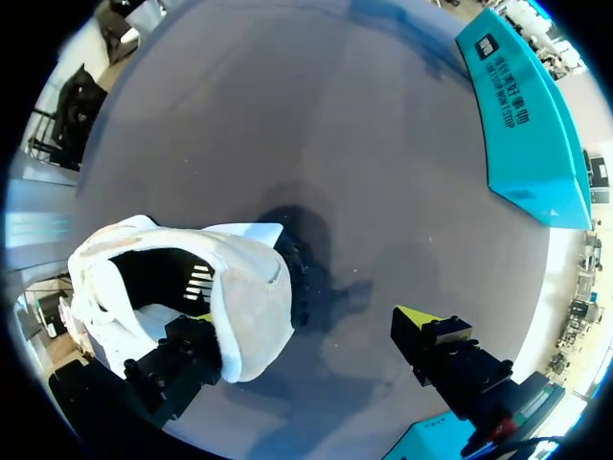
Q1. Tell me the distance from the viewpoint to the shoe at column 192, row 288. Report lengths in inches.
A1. 5.0

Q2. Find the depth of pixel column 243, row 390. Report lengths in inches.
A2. 7.0

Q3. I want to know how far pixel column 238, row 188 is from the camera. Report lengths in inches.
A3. 6.6

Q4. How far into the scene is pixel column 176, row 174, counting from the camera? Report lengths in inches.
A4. 6.3

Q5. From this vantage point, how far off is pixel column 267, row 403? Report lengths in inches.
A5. 7.1

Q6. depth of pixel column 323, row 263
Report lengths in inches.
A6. 7.0

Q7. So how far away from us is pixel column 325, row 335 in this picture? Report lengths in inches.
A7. 7.2

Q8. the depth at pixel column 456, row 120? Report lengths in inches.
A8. 7.4

